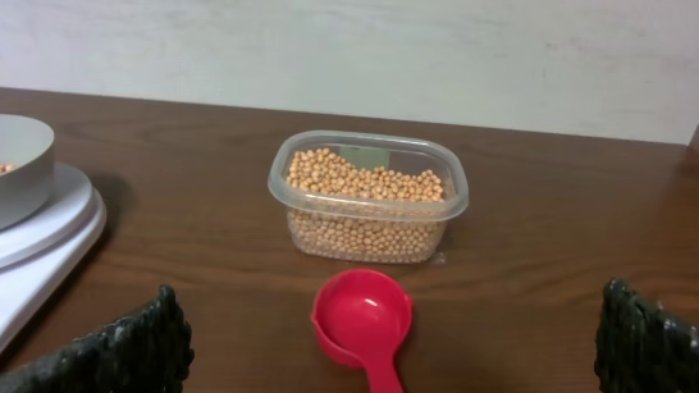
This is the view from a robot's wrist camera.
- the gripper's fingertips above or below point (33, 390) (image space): Above.
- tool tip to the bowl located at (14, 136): 37.9 cm.
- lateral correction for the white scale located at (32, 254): Left.
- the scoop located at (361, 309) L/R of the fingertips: Left.
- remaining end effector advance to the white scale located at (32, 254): 16.5 cm.
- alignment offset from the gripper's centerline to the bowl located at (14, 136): Left 29.4 cm; down 3.0 cm.
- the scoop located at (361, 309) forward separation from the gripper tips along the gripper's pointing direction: 15.4 cm.
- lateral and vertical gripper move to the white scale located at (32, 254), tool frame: Left 24.5 cm; down 9.1 cm.
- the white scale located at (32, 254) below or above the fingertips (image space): Above.
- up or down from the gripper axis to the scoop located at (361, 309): Down.
